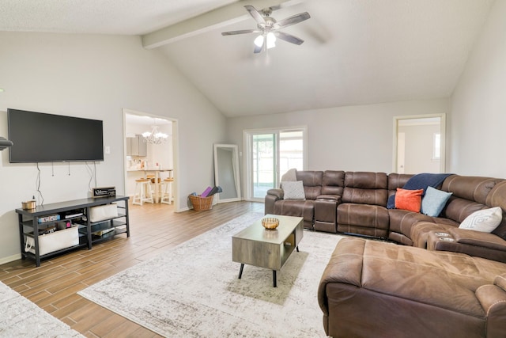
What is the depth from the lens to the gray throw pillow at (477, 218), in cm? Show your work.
Edge pixels: (459, 226), (502, 218)
Real size parallel to the image plane ≈ 38.4 cm
Size in pixels = √((502 − 459)² + (226 − 218)²) = 44 px
Focal length ≈ 230 px
Depth = focal length × real size / size in pixels = 230 × 38.4 / 44 = 200.7 cm
